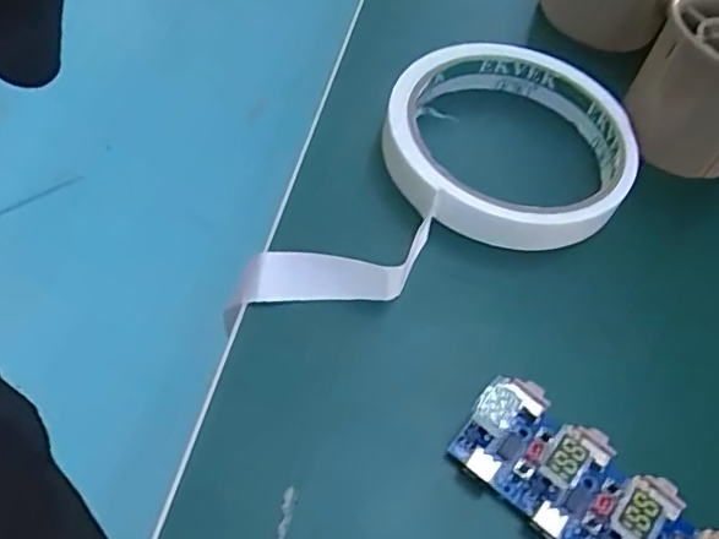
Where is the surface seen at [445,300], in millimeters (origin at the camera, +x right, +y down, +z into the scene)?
(29, 11, 235)

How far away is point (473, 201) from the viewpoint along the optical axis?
0.228 metres

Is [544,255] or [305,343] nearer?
[305,343]

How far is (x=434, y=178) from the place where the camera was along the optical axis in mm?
234

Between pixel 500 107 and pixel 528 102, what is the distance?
0.012 meters

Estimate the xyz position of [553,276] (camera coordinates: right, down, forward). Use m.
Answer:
(0.070, 0.002, 0.252)

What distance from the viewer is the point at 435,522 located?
7.49 inches

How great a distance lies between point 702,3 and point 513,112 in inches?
3.18

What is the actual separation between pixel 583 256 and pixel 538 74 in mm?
77

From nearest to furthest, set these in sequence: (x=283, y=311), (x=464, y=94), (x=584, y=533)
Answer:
(x=584, y=533), (x=283, y=311), (x=464, y=94)

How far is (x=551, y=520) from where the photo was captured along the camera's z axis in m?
0.182

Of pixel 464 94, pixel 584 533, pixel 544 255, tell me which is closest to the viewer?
pixel 584 533

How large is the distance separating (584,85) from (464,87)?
0.048 m

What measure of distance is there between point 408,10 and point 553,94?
0.391 m

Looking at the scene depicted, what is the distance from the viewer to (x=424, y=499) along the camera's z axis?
0.193m

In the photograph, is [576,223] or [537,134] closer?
[576,223]

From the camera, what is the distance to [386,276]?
0.212 meters

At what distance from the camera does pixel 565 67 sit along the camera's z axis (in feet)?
0.900

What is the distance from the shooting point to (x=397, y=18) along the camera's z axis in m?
0.675

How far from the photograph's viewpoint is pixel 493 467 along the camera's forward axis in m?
0.189

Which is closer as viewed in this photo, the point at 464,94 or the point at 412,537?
the point at 412,537

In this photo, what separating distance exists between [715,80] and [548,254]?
87 mm

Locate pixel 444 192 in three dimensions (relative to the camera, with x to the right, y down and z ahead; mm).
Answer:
(28, -26, 231)
